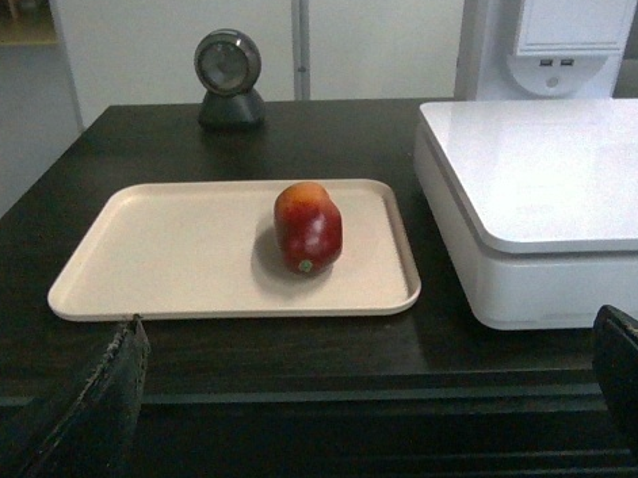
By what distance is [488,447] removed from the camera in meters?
0.400

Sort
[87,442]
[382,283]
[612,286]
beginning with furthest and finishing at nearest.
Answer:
1. [382,283]
2. [612,286]
3. [87,442]

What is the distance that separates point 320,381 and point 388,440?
0.222 ft

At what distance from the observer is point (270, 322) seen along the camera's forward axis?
431 mm

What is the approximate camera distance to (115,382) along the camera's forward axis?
88 mm

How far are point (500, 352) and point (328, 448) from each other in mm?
142

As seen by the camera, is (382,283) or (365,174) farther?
(365,174)

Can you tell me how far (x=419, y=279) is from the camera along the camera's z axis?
44.7 centimetres

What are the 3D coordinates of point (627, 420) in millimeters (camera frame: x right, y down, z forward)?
(51, 30, 91)

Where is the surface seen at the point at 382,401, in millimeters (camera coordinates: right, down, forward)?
(45, 115, 389)

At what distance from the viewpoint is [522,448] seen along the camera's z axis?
40.1 centimetres

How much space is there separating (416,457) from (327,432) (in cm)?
7.0

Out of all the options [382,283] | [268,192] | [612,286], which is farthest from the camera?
[268,192]

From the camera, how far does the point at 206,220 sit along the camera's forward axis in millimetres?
564

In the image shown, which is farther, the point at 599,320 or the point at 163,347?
the point at 163,347

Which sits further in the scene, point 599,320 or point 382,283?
point 382,283

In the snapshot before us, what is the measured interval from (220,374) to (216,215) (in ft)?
0.721

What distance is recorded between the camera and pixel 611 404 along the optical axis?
96 mm

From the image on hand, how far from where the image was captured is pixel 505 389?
0.382 metres

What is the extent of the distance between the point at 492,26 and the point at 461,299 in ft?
1.172

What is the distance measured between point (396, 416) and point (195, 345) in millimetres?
155

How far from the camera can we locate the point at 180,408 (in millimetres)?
386

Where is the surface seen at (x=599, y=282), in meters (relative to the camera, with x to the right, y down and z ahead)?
(0.191, 0.029, 0.372)
